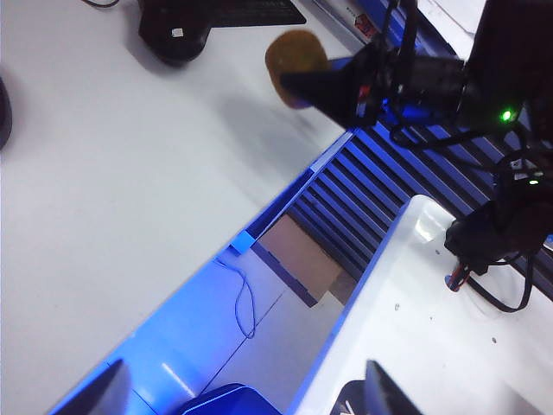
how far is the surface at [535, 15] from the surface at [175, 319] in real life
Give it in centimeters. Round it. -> Approximately 96cm.
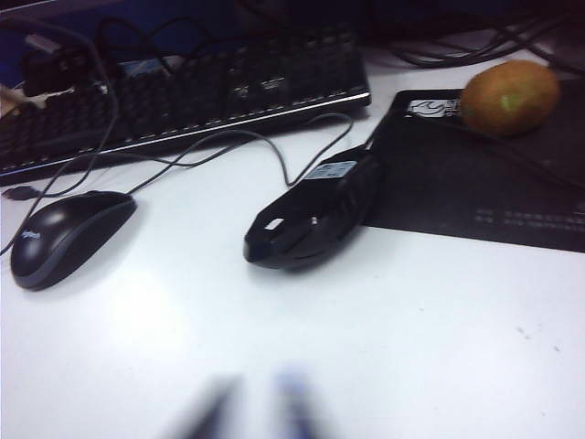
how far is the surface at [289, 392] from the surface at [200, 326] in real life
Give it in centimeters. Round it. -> Approximately 7cm.
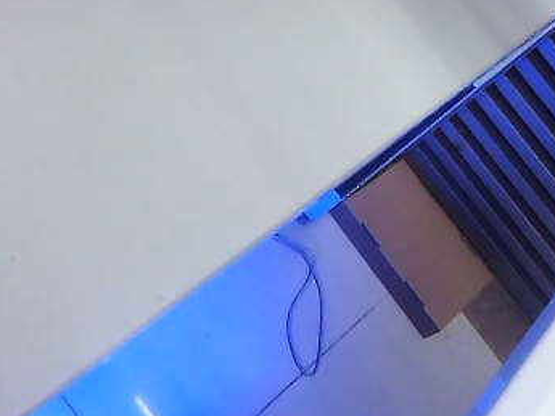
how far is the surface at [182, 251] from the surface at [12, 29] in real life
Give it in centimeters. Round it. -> Approximately 11cm.
